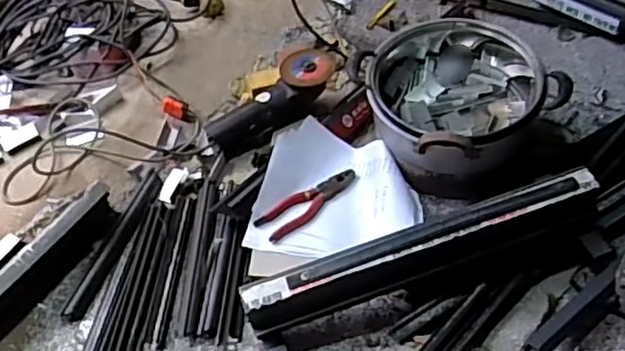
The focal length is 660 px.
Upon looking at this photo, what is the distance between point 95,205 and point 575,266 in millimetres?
766

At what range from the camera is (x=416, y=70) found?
1.18 m

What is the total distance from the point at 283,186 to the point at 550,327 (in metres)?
0.47

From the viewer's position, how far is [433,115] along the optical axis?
3.594 ft

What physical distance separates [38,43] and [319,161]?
645mm

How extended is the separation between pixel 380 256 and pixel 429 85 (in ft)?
1.25

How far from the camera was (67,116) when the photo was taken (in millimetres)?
1206

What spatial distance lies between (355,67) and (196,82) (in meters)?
0.36

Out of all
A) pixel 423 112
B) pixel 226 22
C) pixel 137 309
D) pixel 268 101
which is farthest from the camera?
pixel 226 22

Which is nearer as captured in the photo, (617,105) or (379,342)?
(379,342)

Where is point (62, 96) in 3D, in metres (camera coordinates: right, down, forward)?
(-0.468, -0.148, 1.264)

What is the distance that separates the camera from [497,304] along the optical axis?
3.050 feet

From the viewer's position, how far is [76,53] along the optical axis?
1286mm

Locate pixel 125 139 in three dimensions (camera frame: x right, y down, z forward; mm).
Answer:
(-331, -63, 1191)

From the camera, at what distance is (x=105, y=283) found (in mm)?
1023

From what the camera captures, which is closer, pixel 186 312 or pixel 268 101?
pixel 186 312

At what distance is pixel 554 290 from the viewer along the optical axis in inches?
37.83

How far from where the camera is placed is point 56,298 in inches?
39.88

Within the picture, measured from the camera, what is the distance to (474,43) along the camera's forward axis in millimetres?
1198

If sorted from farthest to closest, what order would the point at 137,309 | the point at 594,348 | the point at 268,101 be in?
1. the point at 268,101
2. the point at 137,309
3. the point at 594,348

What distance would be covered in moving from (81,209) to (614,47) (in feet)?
3.57

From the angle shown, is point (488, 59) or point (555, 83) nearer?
point (555, 83)

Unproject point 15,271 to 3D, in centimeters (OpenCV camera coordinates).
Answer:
(-42.0, 13.6, 95.4)
